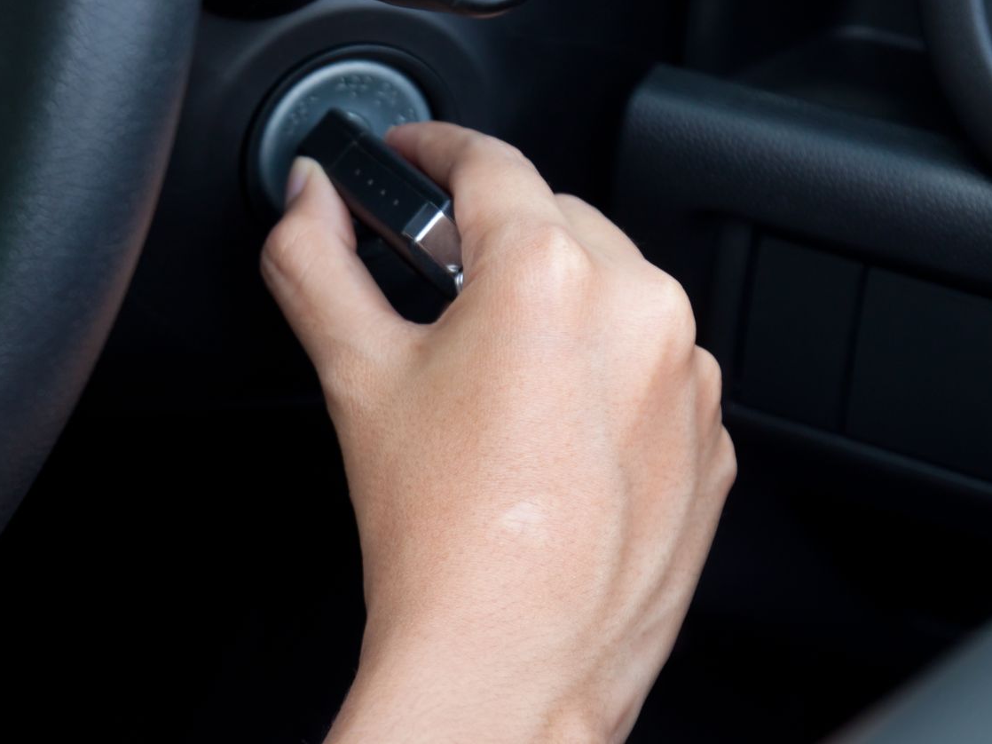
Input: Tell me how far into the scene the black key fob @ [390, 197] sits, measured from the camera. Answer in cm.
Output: Looks like 52.0 cm.
